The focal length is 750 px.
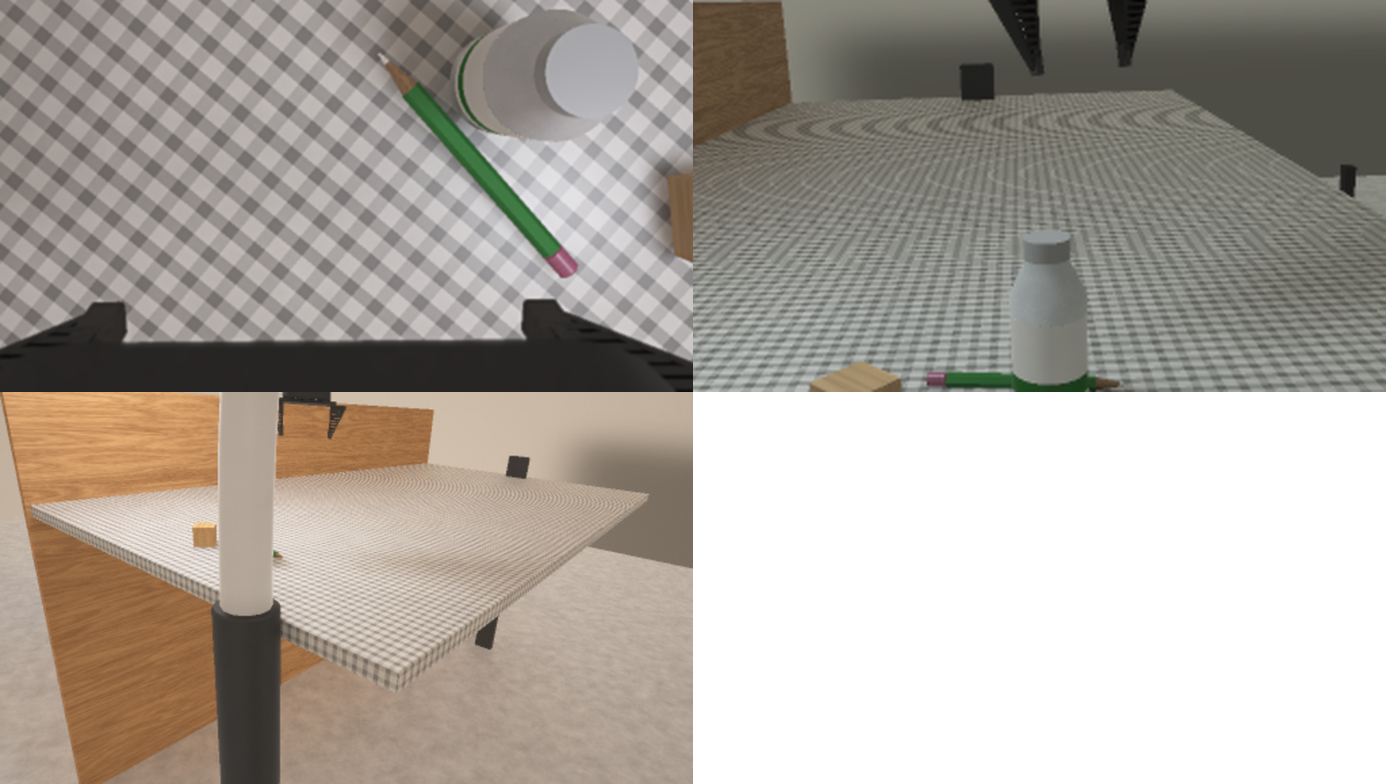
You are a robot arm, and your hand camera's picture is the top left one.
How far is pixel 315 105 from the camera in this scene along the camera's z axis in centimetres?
35.9

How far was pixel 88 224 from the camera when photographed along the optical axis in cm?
36.2

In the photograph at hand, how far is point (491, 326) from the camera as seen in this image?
37.6cm

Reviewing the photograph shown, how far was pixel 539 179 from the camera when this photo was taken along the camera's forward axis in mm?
368

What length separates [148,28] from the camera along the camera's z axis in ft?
1.16

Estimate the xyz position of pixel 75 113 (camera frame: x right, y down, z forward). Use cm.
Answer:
(-12.9, -4.0, 35.5)

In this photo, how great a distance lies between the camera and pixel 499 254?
14.63 inches

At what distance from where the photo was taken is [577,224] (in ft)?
1.22

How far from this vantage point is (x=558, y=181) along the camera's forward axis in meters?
0.37

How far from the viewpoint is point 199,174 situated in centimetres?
36.1
